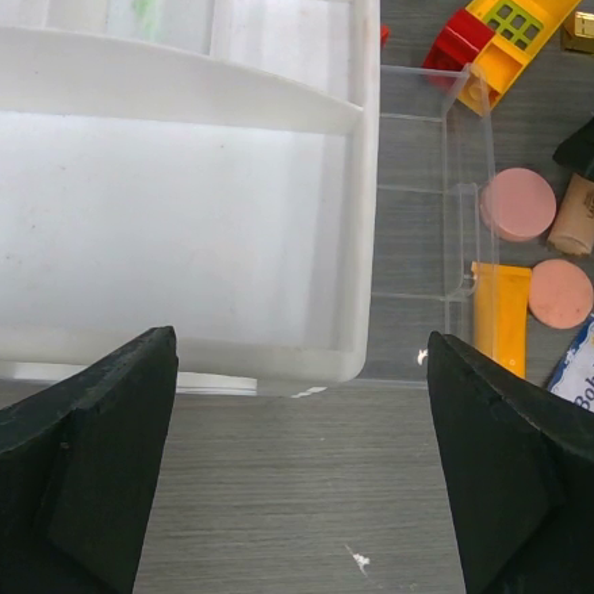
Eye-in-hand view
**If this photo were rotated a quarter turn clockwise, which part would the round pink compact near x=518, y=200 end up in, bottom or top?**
bottom

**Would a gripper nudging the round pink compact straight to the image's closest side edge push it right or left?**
right

